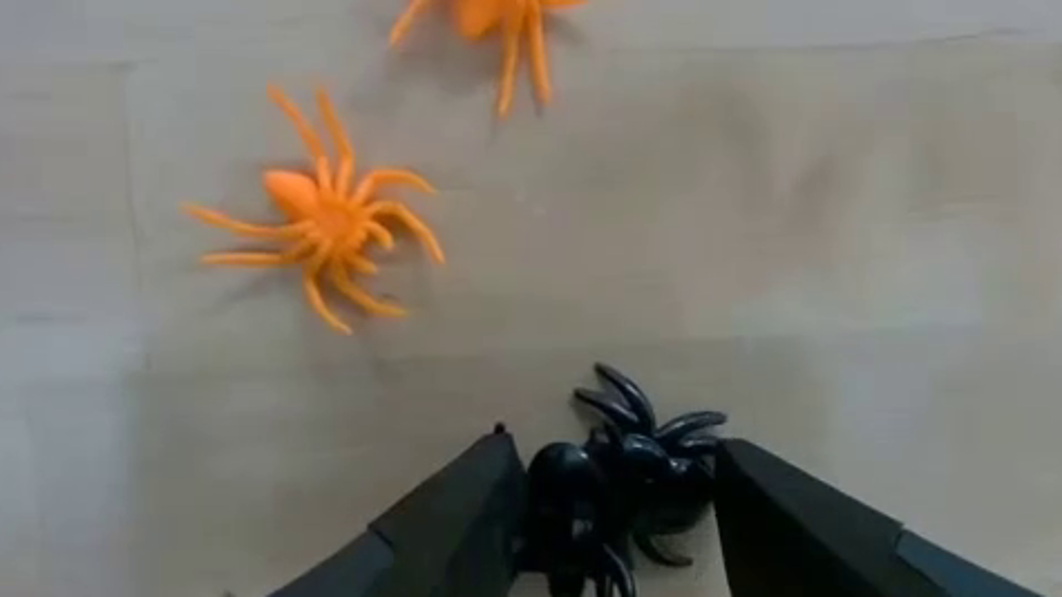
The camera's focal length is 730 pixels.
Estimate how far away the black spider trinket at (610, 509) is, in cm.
10.6
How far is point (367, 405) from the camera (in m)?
0.101
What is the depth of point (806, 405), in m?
0.110
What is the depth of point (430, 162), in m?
0.099
